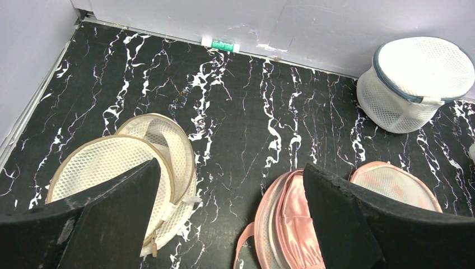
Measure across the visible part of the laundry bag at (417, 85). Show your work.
Real size ≈ 15.1 cm
Opposite edges: (386, 43), (436, 110)
Size in pixels = √((436 − 386)² + (110 − 43)²) = 84 px
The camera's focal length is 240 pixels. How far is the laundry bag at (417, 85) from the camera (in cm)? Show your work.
Depth = focal length × real size / size in pixels = 240 × 15.1 / 84 = 43.1 cm
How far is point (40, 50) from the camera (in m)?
0.409
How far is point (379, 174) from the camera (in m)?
0.429
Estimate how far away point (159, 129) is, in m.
0.349
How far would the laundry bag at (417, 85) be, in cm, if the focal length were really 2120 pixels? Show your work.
Depth = focal length × real size / size in pixels = 2120 × 15.1 / 84 = 381.1 cm
